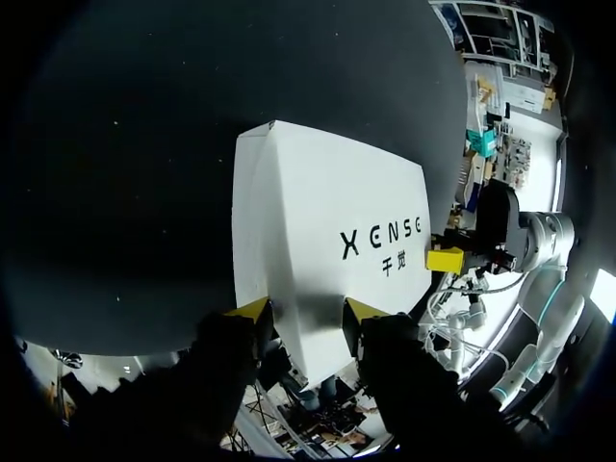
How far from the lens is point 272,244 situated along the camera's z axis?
0.306 ft

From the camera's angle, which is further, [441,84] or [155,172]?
[441,84]

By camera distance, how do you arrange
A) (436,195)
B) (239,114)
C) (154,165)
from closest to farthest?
(154,165)
(239,114)
(436,195)

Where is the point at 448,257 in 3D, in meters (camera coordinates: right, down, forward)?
(0.140, 0.032, 0.170)

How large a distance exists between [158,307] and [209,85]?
157mm

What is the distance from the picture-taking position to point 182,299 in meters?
0.124

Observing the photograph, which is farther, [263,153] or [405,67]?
[405,67]

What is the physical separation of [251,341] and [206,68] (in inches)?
5.76

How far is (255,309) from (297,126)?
0.089 meters

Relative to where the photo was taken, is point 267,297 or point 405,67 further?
point 405,67

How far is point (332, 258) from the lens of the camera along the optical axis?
10.2cm

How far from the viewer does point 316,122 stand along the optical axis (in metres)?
0.145

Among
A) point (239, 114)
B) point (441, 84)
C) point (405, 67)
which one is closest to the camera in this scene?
point (239, 114)

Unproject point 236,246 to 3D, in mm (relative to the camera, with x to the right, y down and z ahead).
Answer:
(-47, 13, 124)

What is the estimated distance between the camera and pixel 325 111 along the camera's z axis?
5.76 inches

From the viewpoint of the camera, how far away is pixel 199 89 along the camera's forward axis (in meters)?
0.087

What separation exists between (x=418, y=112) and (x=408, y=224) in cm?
19.5

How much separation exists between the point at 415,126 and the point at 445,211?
13.82 inches

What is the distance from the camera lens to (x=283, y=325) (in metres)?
0.099

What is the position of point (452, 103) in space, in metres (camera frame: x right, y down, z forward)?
(0.348, -0.299, 0.334)

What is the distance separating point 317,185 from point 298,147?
0.066ft

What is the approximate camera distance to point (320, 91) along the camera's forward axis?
0.136 meters

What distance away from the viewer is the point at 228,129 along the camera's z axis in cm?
10.9
